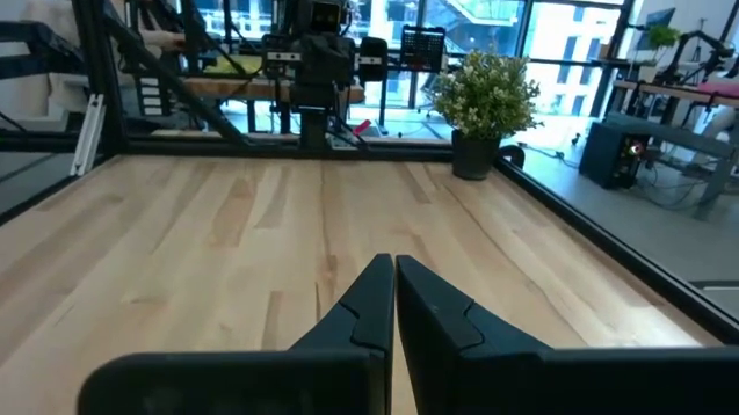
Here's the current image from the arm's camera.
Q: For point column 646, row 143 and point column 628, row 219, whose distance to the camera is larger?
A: point column 646, row 143
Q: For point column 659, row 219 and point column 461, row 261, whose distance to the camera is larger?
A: point column 659, row 219
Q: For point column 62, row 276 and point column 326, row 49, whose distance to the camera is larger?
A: point column 326, row 49
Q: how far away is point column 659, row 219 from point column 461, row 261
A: 2778 millimetres
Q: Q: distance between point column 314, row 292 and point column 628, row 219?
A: 2760 millimetres
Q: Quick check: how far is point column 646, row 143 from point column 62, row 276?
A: 3562 millimetres
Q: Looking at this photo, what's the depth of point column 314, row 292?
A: 372 millimetres
